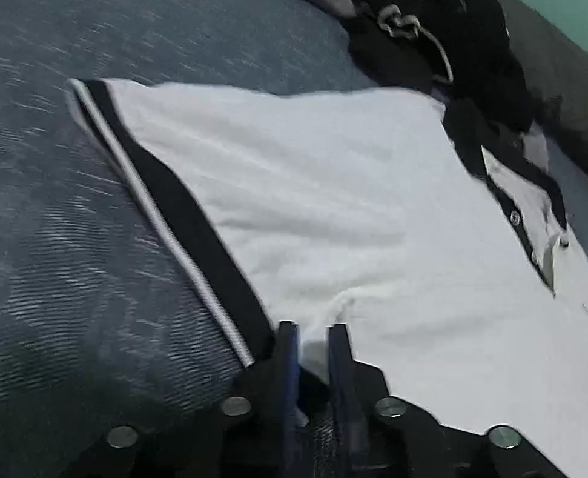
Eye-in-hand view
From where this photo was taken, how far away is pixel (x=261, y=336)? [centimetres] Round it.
approx. 12cm
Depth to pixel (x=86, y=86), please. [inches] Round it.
approx. 5in
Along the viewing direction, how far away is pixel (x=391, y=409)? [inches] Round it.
approx. 3in
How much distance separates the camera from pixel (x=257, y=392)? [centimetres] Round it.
approx. 9cm
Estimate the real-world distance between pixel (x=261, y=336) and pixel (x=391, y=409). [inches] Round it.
approx. 2in
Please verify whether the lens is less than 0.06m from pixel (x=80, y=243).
no
